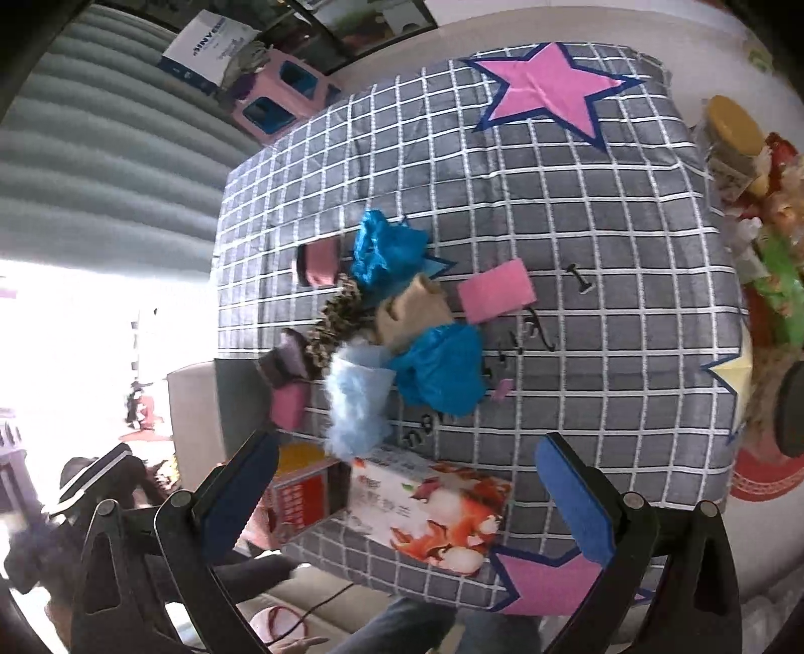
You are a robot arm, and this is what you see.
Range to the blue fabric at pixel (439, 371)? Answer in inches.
Roughly 10.2 inches.
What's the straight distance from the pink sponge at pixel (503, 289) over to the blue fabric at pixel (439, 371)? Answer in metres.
It comes to 0.096 metres.
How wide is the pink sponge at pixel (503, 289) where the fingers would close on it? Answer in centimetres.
I'd say 4.2 centimetres.
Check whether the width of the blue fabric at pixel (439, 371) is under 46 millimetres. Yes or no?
no
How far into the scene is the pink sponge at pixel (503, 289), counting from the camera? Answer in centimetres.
Somewhere near 27.2 centimetres.
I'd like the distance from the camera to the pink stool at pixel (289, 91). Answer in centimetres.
Depth: 88.6 centimetres.
